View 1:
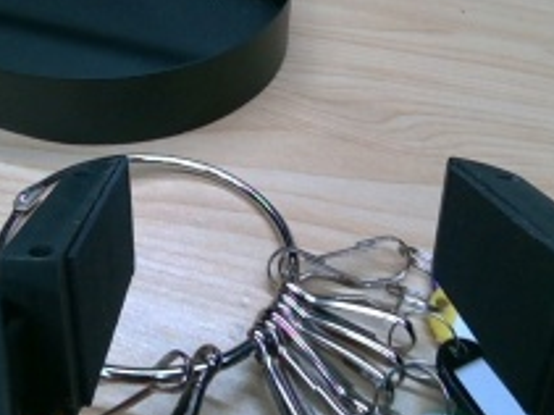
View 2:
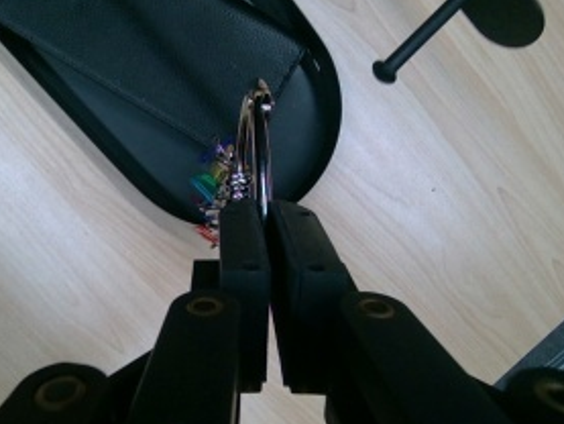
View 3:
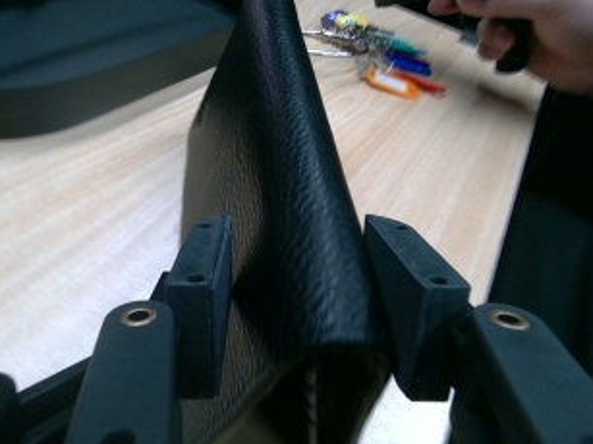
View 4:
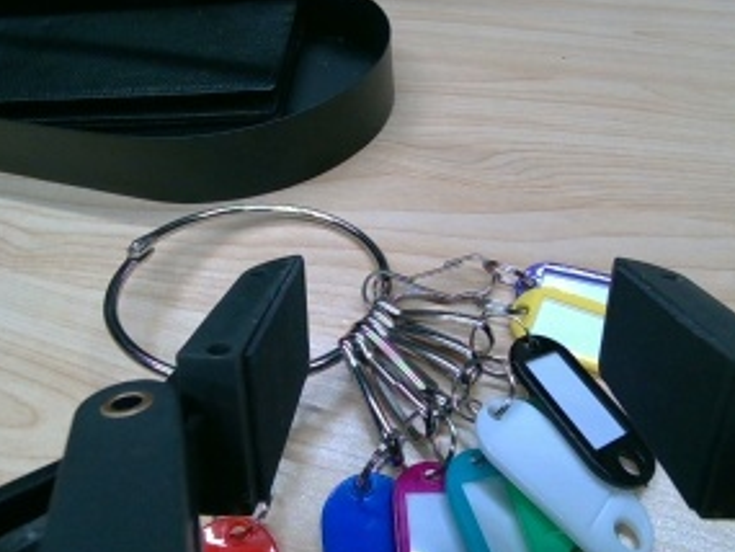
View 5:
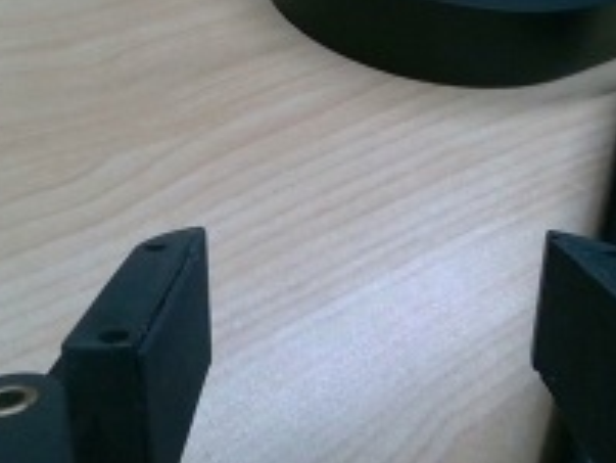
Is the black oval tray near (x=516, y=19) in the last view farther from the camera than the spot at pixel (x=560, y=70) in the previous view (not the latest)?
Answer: no
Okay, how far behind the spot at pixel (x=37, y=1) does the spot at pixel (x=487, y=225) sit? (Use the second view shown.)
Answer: 10.0 cm
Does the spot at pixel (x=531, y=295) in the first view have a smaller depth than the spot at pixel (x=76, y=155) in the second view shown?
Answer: yes
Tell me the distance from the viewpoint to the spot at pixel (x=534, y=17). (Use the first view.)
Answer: 28.8 cm
